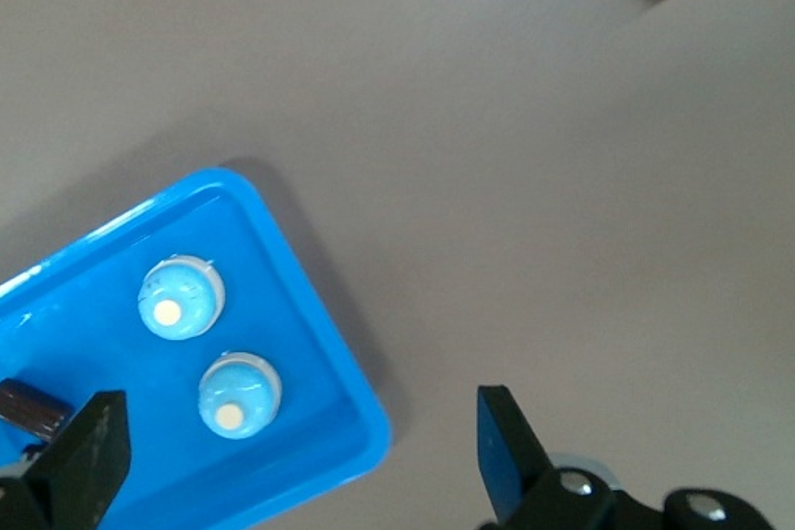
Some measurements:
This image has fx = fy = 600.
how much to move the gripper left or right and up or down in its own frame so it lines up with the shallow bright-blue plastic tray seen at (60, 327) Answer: left by 8.5 inches / down by 3.7 inches
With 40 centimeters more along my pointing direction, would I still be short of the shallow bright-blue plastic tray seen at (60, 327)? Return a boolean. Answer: false
